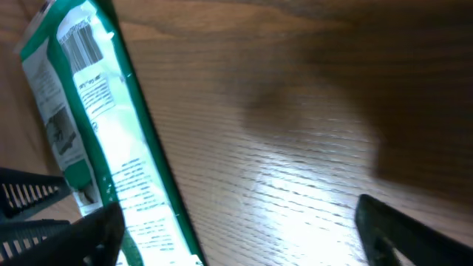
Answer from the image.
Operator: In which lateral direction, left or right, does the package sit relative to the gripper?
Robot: left
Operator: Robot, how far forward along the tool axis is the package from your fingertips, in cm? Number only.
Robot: 9.4
